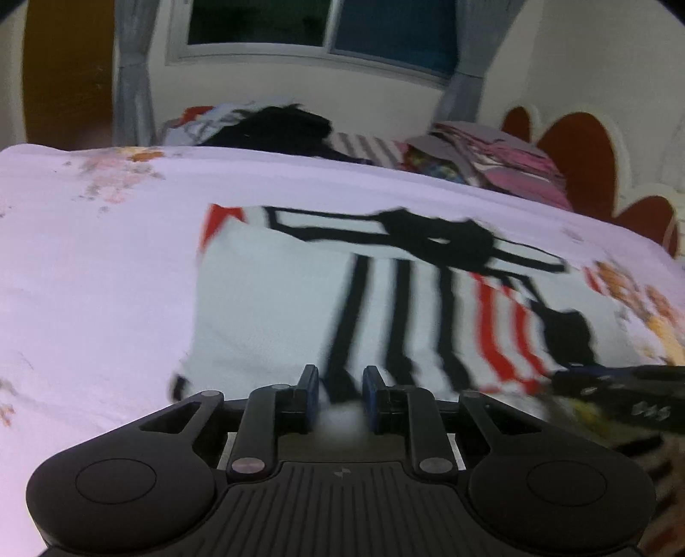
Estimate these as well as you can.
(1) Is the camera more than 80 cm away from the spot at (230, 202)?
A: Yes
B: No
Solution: B
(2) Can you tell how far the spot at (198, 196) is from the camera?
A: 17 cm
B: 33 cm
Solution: B
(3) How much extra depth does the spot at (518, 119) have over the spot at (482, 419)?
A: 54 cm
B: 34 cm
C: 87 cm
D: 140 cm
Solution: D
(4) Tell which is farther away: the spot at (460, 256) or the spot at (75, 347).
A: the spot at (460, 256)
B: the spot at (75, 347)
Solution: A
